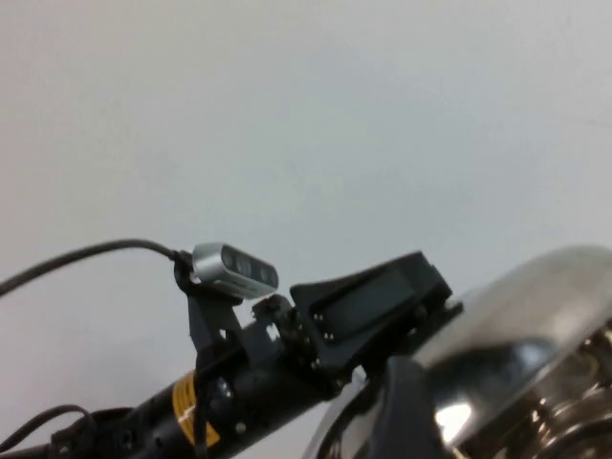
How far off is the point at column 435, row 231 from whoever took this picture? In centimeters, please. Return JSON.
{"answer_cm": 68}

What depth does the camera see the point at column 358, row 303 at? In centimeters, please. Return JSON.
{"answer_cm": 28}

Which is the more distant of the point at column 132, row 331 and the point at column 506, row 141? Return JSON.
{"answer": "point at column 132, row 331"}

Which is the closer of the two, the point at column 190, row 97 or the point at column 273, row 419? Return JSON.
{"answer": "point at column 273, row 419"}

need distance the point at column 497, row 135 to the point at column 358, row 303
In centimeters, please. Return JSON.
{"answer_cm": 35}

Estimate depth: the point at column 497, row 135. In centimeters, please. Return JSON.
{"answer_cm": 56}

